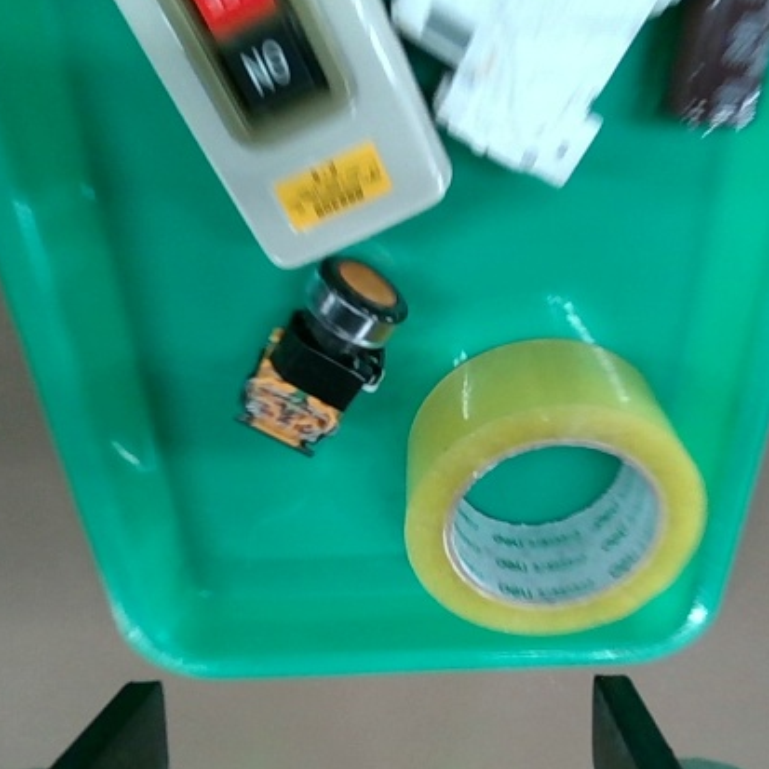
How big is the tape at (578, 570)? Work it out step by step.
Real size: about 10.6 cm
Edges: (408, 486), (702, 486)
Size in pixels = 702 - 408 = 294 px
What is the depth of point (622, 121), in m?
0.235
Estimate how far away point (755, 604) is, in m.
0.361
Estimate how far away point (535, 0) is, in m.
0.189
